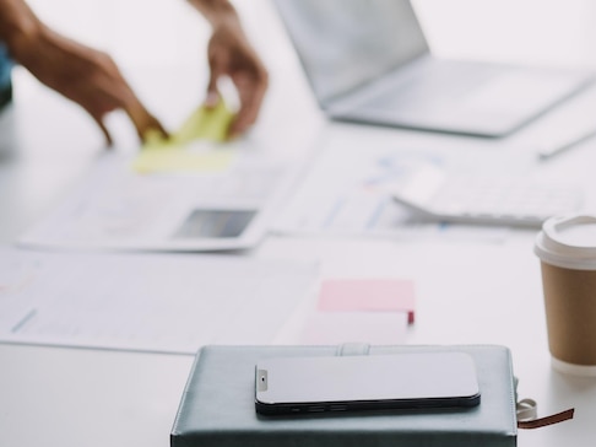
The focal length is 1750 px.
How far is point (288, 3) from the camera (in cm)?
184.2
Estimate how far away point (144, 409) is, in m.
1.249
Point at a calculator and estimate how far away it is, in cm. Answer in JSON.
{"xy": [483, 199], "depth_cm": 158.9}
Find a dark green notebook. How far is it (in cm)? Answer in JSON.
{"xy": [342, 436], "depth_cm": 113.8}
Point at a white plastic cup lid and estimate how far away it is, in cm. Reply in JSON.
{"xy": [589, 243], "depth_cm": 123.8}
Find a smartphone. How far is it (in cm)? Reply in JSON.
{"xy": [364, 383], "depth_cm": 117.9}
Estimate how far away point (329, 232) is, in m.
1.549
